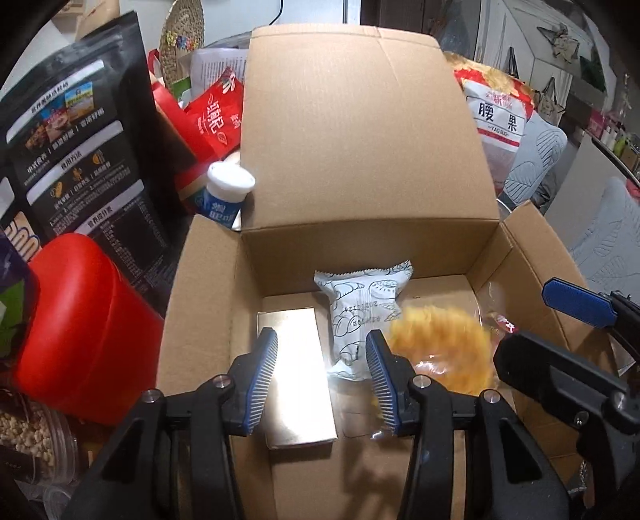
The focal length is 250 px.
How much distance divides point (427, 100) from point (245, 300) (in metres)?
0.241

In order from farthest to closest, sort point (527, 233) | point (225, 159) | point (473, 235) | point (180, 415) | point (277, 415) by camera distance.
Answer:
point (225, 159), point (473, 235), point (527, 233), point (277, 415), point (180, 415)

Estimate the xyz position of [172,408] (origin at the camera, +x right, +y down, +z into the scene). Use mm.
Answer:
(-50, 47, 64)

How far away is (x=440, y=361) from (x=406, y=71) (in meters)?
0.262

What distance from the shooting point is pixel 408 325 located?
0.133m

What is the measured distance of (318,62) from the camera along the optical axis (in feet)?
0.559

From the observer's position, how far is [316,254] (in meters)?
0.193

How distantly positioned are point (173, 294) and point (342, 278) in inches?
5.23

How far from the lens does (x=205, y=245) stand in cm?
13.1

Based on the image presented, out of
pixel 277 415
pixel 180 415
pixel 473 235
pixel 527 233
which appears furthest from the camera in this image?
pixel 473 235

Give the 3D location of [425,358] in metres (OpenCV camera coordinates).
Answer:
(0.060, 0.049, 0.123)

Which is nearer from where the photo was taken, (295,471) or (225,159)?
(295,471)

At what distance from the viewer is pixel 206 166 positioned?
160 millimetres

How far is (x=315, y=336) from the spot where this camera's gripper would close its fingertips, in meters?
0.042

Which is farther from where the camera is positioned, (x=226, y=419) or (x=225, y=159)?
(x=225, y=159)

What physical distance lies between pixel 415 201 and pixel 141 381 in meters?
0.223

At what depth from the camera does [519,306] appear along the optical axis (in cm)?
16.8

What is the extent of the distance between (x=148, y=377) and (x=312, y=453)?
0.127m

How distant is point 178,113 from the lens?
12.8cm

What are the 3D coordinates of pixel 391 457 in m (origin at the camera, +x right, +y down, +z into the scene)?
(0.056, 0.145, 0.145)

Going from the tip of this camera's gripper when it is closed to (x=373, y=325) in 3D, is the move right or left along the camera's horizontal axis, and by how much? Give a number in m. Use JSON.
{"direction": "right", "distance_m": 0.039}

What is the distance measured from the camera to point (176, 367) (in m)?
0.085

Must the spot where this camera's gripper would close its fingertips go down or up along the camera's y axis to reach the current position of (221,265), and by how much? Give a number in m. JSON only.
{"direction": "up", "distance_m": 0.038}

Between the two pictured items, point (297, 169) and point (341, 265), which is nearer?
point (297, 169)

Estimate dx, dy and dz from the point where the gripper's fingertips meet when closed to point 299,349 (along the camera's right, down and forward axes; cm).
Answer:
(-1.3, 2.0, 3.3)

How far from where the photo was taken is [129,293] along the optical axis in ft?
0.354

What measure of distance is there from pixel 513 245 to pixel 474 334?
11.7 cm
